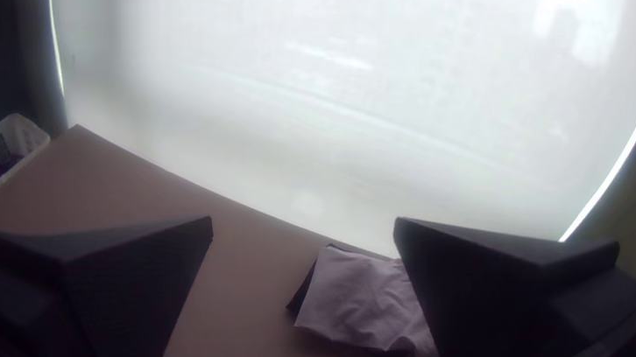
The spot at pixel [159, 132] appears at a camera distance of 82.1 cm.
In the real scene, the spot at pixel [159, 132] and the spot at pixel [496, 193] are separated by 94.0 cm, point to point.
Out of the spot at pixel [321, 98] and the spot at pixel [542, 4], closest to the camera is the spot at pixel [542, 4].
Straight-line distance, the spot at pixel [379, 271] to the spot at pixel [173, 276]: 47.9 cm.
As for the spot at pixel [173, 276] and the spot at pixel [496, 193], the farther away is the spot at pixel [496, 193].
